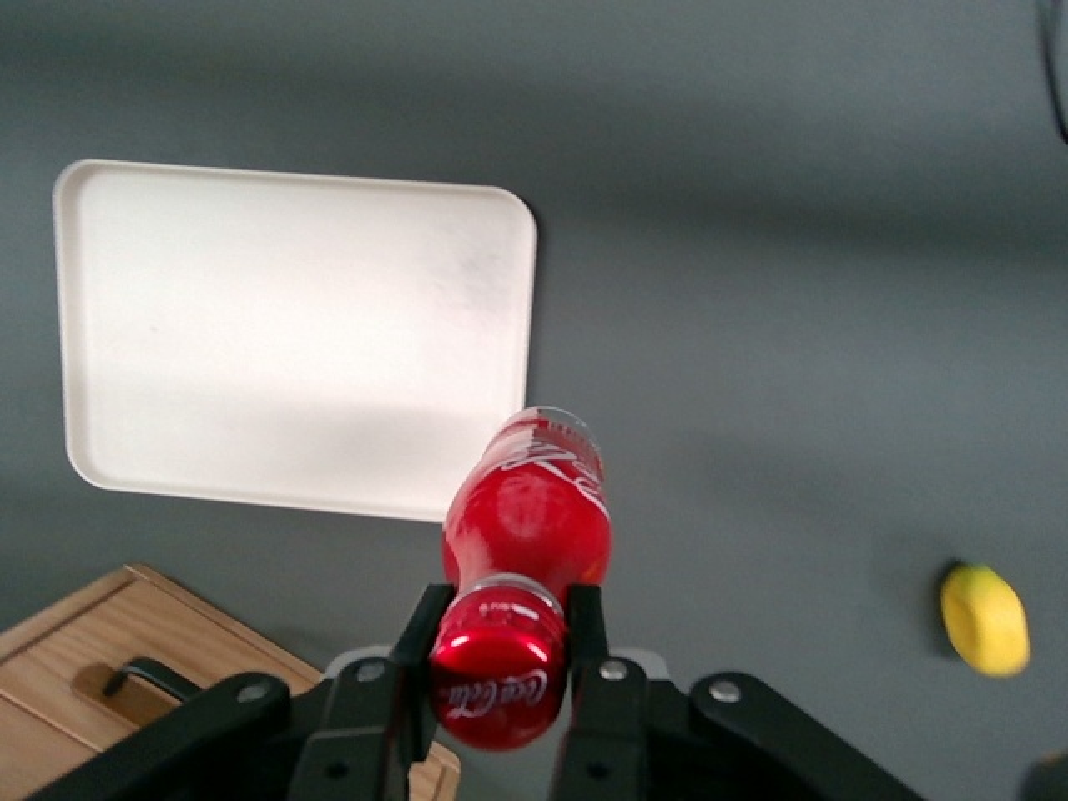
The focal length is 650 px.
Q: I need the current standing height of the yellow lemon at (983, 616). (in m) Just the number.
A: 0.046
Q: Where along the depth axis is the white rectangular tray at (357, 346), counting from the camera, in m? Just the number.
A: 0.517
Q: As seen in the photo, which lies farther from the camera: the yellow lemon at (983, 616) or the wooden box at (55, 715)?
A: yellow lemon
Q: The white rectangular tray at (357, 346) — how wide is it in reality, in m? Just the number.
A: 0.267
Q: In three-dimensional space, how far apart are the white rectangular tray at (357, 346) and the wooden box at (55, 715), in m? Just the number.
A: 0.316
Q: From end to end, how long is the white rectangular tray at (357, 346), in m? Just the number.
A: 0.381
